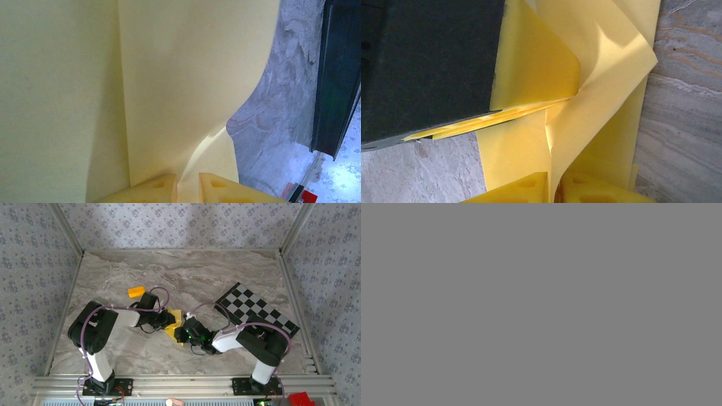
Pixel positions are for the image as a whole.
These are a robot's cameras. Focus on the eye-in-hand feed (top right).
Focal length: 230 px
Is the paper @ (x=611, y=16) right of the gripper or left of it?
Right

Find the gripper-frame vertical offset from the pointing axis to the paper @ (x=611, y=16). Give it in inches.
2 inches up

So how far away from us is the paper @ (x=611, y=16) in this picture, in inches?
4 inches

